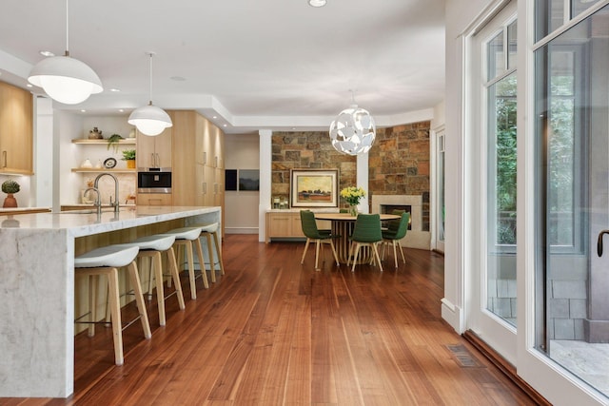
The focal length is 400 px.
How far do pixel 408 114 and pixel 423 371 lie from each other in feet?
21.2

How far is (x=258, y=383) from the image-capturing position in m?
2.13

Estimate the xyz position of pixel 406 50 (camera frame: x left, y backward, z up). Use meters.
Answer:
(-1.20, -4.65, 1.78)

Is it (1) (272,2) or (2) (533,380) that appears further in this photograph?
(1) (272,2)

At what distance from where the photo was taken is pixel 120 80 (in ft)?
19.3

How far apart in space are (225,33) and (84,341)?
3143mm

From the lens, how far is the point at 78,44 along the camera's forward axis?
14.7 feet

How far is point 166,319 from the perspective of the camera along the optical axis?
10.6 feet

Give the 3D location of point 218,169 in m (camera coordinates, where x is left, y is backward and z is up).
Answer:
(1.90, -8.74, 0.73)

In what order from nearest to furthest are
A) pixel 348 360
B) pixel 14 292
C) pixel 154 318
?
1. pixel 14 292
2. pixel 348 360
3. pixel 154 318

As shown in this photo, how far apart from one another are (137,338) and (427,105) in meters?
6.37

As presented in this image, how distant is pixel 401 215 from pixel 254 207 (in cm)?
493

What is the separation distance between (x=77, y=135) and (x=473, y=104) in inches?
282

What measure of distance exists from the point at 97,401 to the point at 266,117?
713 cm

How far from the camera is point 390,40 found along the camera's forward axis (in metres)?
4.32

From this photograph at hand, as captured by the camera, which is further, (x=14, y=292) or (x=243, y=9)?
(x=243, y=9)

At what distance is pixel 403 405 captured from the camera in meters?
1.90

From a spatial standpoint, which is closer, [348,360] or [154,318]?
[348,360]

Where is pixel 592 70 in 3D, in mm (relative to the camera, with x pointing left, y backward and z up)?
(-1195, -1646, 549)

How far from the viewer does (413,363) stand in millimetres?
2385

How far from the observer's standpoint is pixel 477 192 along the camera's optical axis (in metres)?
2.81

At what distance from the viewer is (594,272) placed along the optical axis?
165 centimetres

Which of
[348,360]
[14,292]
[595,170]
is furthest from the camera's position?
[348,360]
